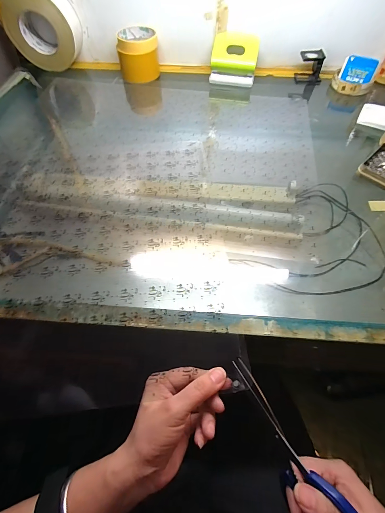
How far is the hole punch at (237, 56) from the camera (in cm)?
56.6
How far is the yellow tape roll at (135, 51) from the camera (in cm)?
57.3
